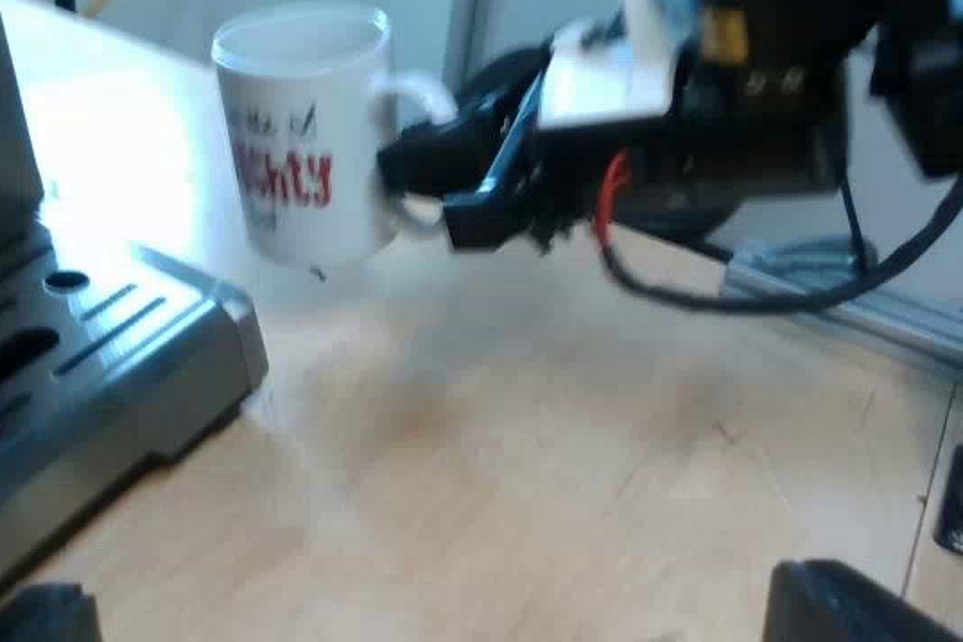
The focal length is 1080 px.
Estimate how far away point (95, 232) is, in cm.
49.7
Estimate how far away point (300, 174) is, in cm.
47.5
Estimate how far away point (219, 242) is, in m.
0.604
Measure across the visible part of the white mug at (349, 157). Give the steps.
Real span ≈ 11.9 cm
Edge pixels: (318, 5), (369, 254)
Span in pixels = √((369 − 318)² + (254 − 5)²) = 254 px
